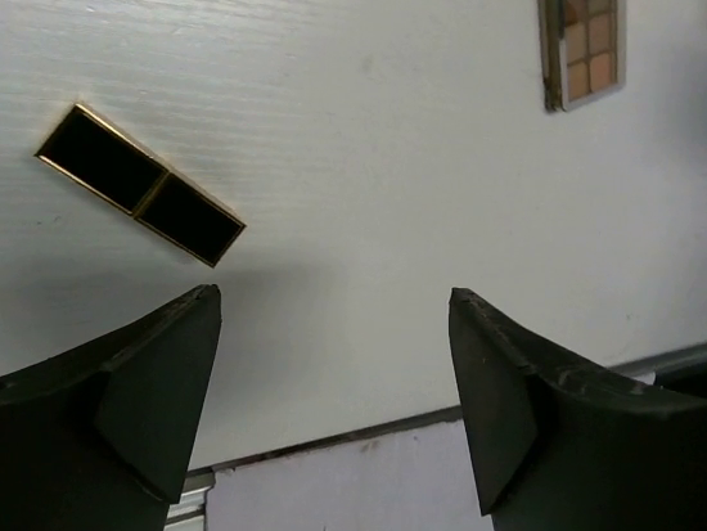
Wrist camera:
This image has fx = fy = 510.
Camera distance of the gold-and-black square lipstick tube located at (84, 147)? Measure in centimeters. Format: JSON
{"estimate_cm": 16.9}
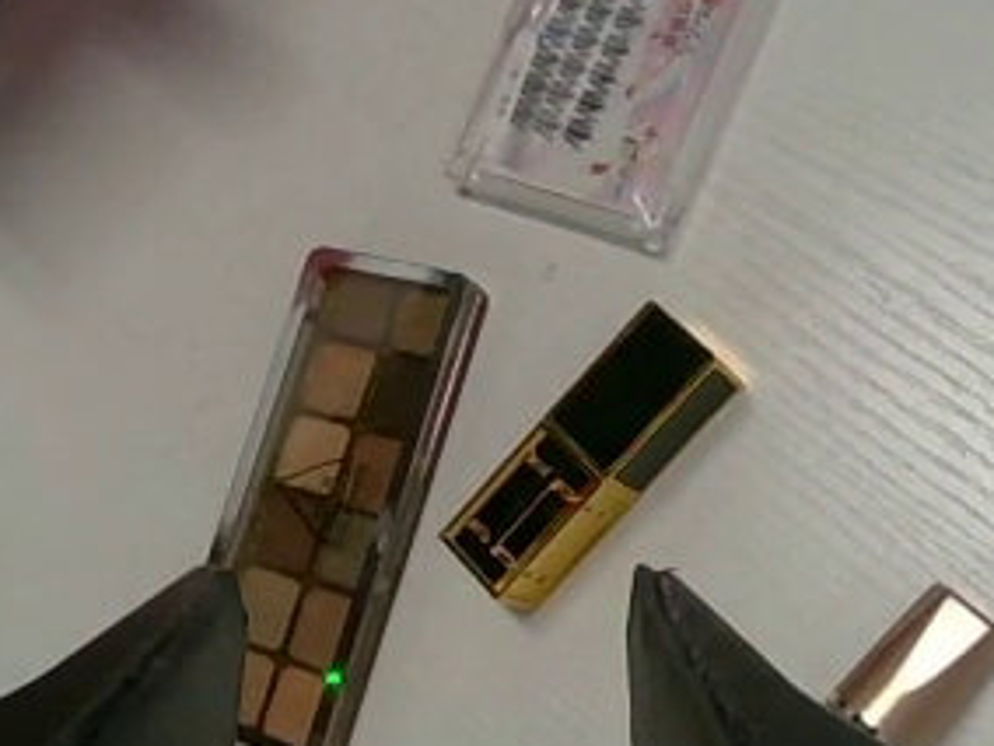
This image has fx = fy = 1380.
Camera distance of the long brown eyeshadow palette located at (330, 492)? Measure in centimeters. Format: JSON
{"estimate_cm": 35.7}
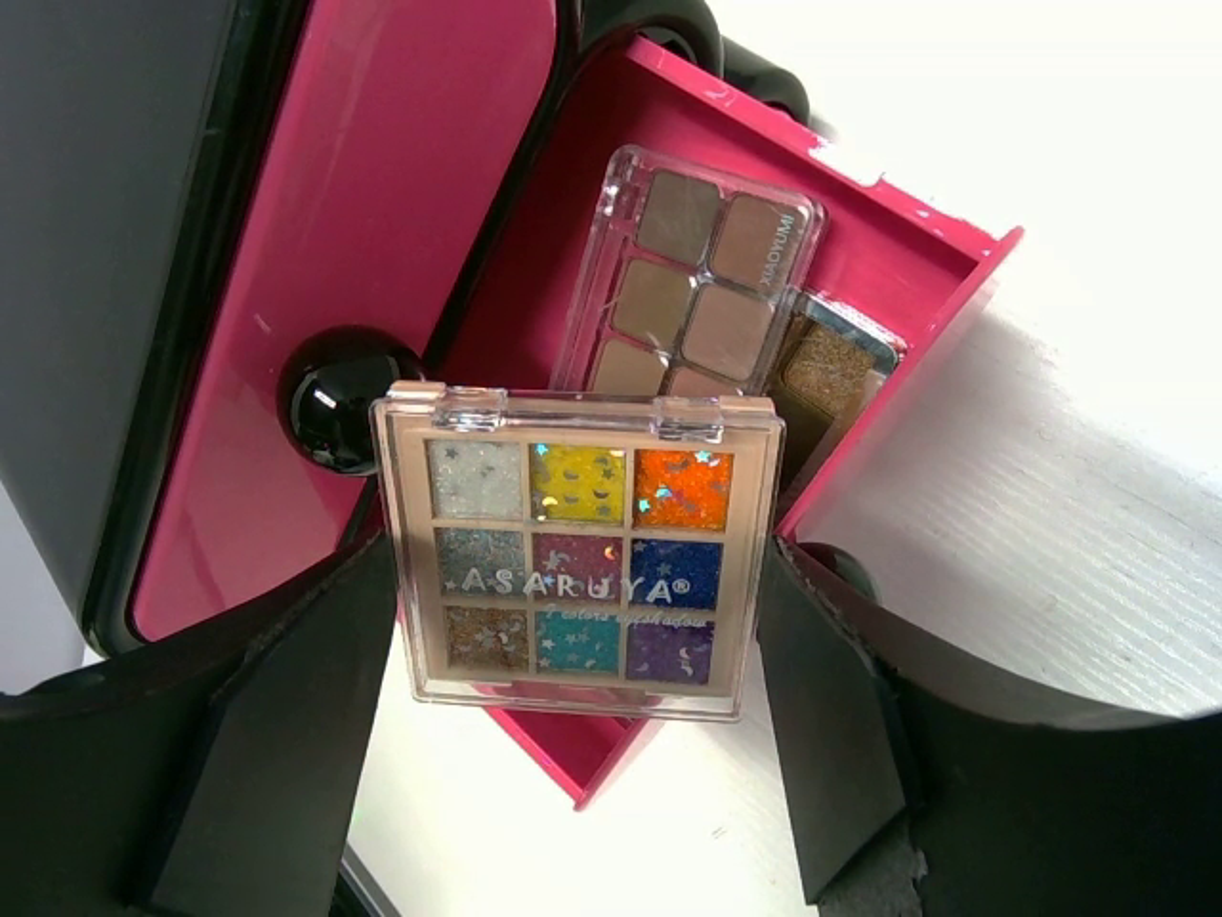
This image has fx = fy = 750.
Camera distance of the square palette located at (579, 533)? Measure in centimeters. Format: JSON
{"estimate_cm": 14.1}
